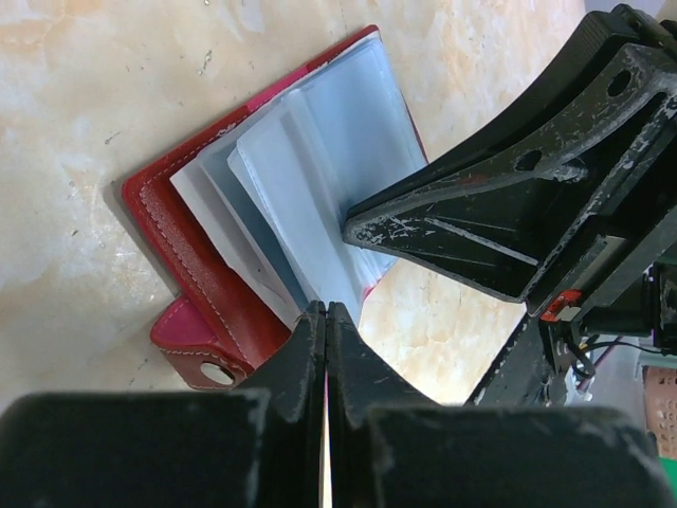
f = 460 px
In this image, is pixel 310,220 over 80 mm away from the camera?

Yes

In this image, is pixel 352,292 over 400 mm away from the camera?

No

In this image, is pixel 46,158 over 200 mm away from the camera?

No

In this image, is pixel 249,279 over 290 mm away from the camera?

No

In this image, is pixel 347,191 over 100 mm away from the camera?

Yes

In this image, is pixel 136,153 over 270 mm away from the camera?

No

